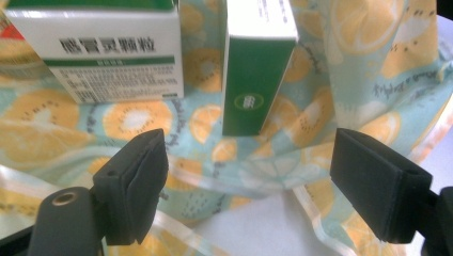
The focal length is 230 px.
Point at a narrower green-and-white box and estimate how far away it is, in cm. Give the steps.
Position in the image: (254, 80)
Edge pixels: (228, 67), (286, 69)
Apparent span = sqrt((286 - 228)**2 + (69 - 67)**2) = 58 px
True span ~ 2.7 cm
Depth = focal length * true span / apparent span = 230 * 2.7 / 58 = 10.7 cm
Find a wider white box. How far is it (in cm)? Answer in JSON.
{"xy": [107, 59], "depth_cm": 13.0}
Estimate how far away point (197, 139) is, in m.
0.16
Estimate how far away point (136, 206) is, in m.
0.07
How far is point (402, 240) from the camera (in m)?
0.07
